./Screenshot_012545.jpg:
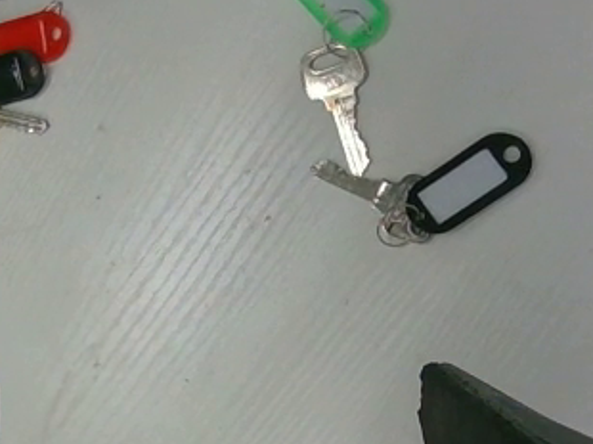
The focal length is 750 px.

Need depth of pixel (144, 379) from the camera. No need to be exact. 0.31 meters
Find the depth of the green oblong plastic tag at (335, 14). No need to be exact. 0.30 meters
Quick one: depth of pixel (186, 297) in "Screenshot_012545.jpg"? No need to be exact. 0.31 meters
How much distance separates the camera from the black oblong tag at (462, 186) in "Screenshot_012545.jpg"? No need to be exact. 0.28 meters
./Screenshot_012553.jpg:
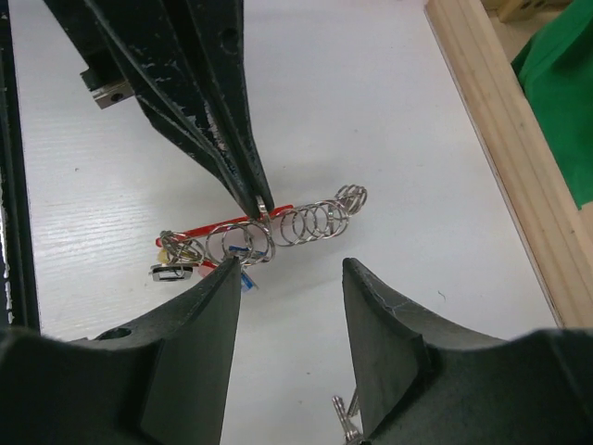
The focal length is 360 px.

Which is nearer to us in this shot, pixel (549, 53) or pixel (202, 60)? pixel (202, 60)
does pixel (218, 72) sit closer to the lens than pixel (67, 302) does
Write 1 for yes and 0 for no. 1
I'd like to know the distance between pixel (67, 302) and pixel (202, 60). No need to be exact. 0.20 meters
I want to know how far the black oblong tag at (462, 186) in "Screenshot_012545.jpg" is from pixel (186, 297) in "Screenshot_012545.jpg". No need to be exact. 0.12 meters
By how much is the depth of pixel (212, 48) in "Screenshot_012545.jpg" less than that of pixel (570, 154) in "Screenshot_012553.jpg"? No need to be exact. 0.06 meters
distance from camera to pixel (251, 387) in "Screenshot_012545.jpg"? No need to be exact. 0.30 meters
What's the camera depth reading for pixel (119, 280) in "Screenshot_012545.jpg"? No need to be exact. 0.32 meters
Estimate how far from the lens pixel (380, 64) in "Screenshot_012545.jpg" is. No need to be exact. 0.30 meters
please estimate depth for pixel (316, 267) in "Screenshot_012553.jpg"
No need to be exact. 0.29 meters
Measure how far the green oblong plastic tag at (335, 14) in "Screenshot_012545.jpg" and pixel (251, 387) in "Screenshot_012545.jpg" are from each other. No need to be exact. 0.15 meters
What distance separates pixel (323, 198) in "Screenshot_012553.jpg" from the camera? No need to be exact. 0.31 meters
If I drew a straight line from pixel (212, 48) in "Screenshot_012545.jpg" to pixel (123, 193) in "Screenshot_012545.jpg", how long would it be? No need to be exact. 0.07 meters
